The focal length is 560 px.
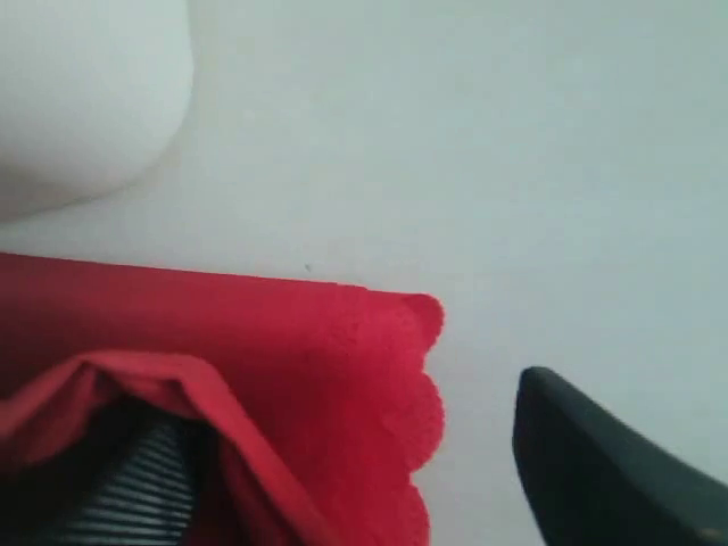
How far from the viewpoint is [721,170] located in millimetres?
175

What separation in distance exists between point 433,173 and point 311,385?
81 mm

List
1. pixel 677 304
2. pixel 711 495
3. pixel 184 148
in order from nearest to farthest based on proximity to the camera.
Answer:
pixel 711 495, pixel 677 304, pixel 184 148

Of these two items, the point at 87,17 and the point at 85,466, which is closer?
the point at 85,466

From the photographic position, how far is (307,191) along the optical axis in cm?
20.1

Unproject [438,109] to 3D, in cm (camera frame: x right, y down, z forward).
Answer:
(2.7, -4.9, 19.5)

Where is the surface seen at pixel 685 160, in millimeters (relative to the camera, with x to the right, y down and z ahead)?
(101, -28, 177)

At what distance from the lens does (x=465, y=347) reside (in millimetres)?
183

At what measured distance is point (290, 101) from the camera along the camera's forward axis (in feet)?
0.676

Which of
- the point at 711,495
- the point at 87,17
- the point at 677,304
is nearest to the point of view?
the point at 711,495

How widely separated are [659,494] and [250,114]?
0.177 metres

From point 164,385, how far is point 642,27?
179 mm

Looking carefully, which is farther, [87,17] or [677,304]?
[677,304]

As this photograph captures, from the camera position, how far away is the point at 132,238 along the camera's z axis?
0.213m

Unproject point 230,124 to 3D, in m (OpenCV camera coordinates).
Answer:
(-0.049, -0.047, 0.210)

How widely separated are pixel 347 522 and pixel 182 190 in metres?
0.128

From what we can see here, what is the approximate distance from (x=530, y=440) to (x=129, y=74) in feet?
0.502

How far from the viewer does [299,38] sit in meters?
0.208

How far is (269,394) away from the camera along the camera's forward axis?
171 millimetres

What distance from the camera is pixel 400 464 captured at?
0.565 ft

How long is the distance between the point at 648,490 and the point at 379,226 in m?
0.131

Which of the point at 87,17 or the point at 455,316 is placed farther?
the point at 455,316

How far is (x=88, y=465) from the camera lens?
0.078 m
